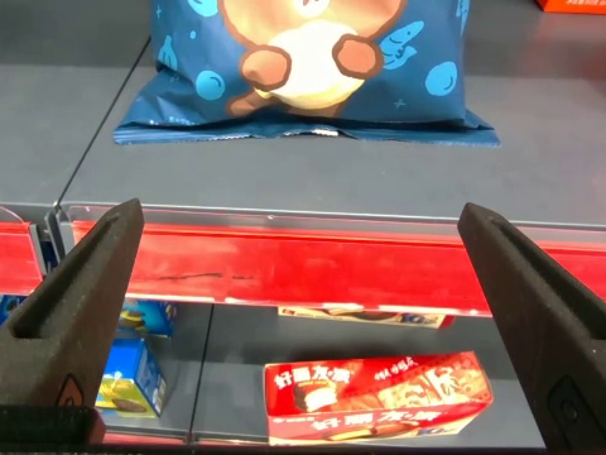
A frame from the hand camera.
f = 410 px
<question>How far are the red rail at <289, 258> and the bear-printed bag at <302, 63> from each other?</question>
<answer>Around 9.4 centimeters.</answer>
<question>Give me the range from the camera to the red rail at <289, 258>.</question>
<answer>Around 20.0 centimeters.</answer>
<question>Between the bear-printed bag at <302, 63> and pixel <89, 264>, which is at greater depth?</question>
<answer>The bear-printed bag at <302, 63>.</answer>
